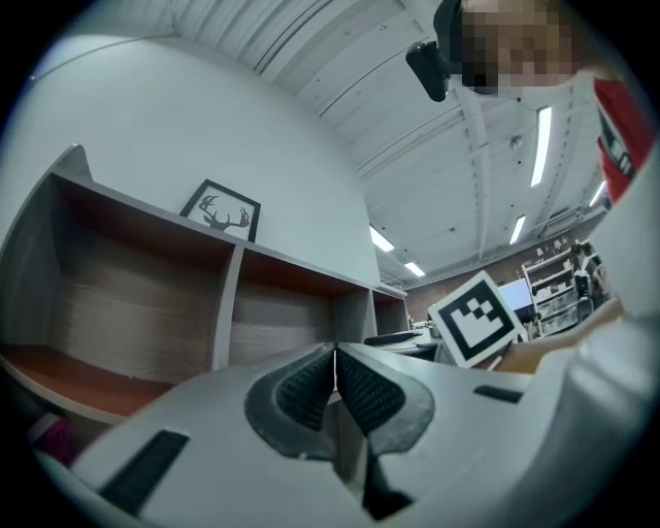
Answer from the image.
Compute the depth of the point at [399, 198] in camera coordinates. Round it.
2.1 metres from the camera.

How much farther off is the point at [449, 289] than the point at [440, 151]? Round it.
Close to 2.6 metres.

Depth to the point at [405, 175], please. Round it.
Roughly 1.7 metres from the viewpoint.

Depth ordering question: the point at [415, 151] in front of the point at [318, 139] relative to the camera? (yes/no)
No

